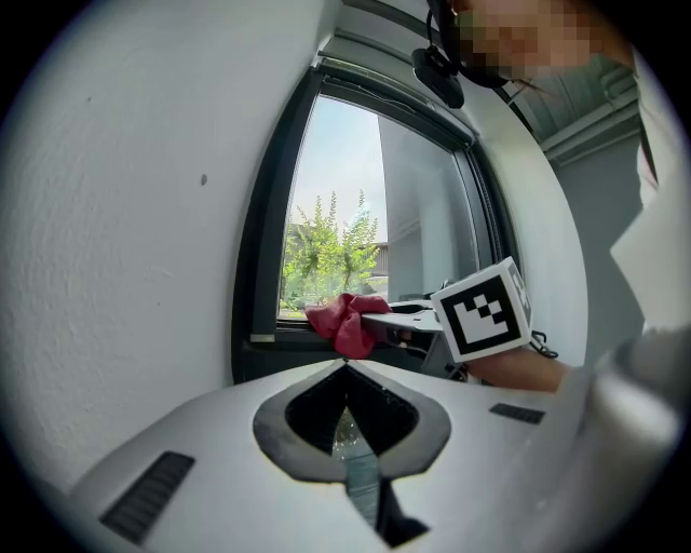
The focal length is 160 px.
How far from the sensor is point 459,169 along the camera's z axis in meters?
0.559

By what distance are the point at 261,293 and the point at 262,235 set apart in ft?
0.258

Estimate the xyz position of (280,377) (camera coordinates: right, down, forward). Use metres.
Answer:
(-0.036, 0.057, 0.081)

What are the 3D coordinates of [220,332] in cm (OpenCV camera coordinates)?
(-11.4, 5.1, 12.7)

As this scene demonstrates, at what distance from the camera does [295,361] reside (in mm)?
212

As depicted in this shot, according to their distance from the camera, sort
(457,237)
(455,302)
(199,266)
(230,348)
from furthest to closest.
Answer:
(457,237), (230,348), (455,302), (199,266)

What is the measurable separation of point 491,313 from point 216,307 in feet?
0.734

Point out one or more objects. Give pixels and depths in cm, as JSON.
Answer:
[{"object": "cloth", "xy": [342, 321], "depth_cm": 21.9}]

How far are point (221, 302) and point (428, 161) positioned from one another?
92.9cm

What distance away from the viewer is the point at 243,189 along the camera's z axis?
0.491 ft

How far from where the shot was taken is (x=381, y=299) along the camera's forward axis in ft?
0.736

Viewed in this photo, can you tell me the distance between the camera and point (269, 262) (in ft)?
0.676

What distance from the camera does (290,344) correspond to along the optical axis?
204 mm

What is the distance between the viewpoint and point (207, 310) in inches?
4.13

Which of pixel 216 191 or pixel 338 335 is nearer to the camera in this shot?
pixel 216 191

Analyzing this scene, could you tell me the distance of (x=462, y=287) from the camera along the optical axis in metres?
0.110

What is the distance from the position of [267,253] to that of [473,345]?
24.6 centimetres

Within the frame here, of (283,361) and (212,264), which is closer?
(212,264)
